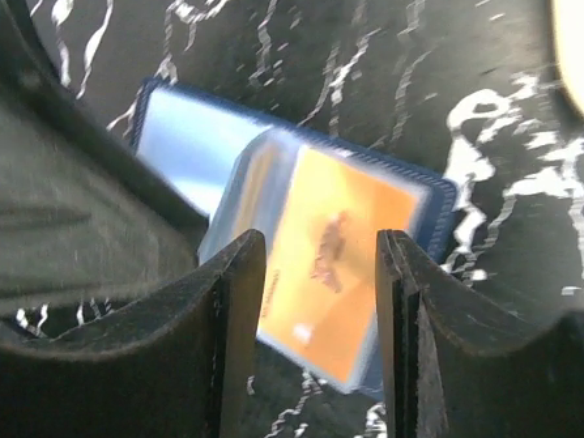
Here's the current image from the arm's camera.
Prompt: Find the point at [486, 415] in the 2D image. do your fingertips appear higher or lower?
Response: higher

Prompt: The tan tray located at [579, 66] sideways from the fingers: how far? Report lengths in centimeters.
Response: right: 8.5 centimeters

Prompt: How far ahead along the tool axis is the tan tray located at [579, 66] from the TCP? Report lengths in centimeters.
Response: 5.1 centimeters

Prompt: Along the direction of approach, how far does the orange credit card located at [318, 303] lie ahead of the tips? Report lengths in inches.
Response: 0.6 inches

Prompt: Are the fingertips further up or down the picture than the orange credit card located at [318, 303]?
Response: up

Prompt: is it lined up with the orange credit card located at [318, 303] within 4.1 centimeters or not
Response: no

